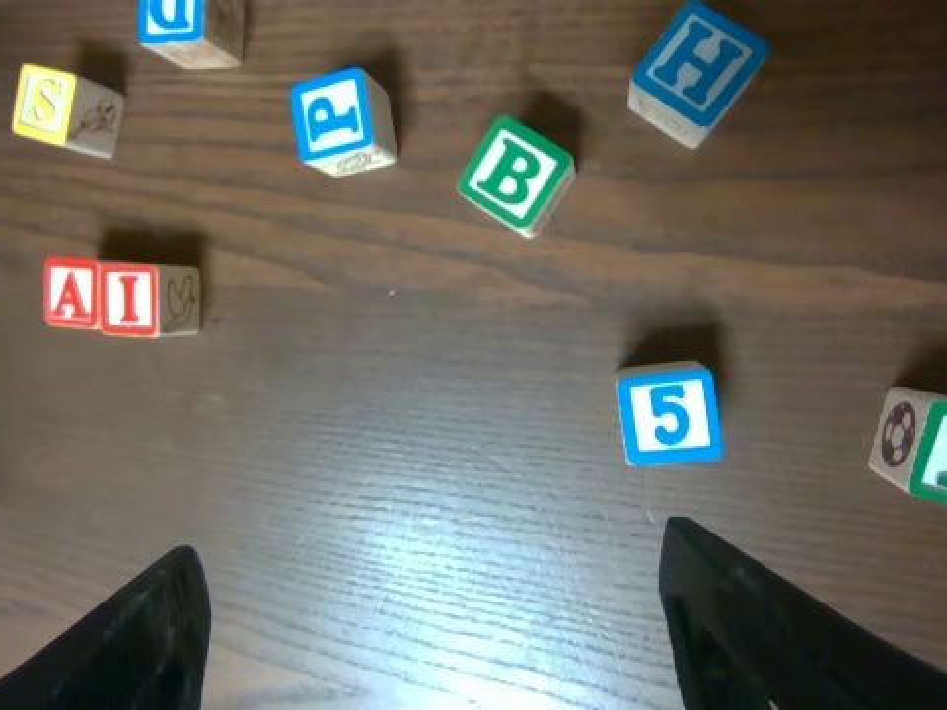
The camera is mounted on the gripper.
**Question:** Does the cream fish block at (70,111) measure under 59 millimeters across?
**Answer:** Yes.

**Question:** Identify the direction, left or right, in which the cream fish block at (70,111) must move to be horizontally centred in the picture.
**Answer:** Right.

